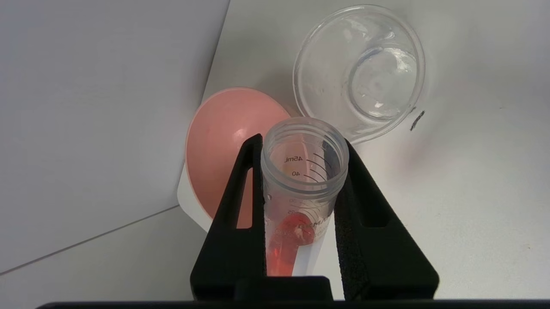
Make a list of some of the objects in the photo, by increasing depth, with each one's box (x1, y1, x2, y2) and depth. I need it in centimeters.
clear plastic cup: [293, 5, 425, 143]; 26.5 cm
pink bowl: [186, 88, 290, 228]; 31.5 cm

